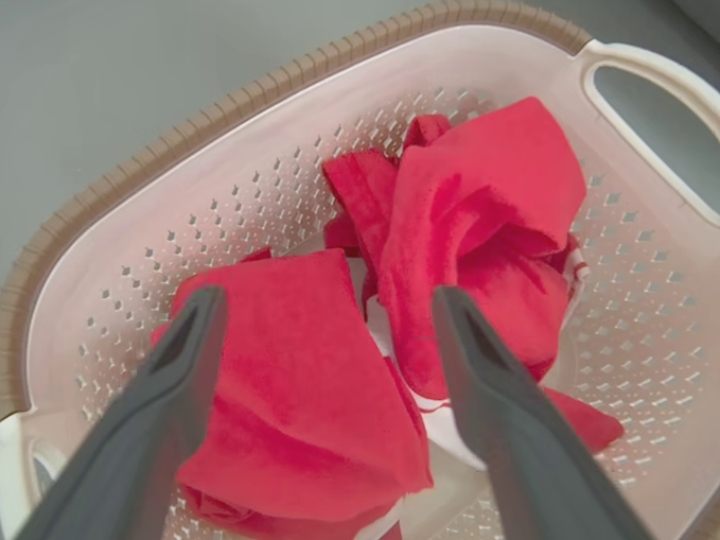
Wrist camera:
Operator: Say the depth of pixel column 575, row 333. Answer in cm. A rough figure will do.
Robot: 31 cm.
Operator: Of pixel column 69, row 146 and pixel column 126, row 251, is the latter farther from the camera? Write 1 for yes and 0 for no.
Robot: 0
Operator: What distance separates pixel column 546, row 220 from the camera in cm? A rough figure will do.
Robot: 20 cm.
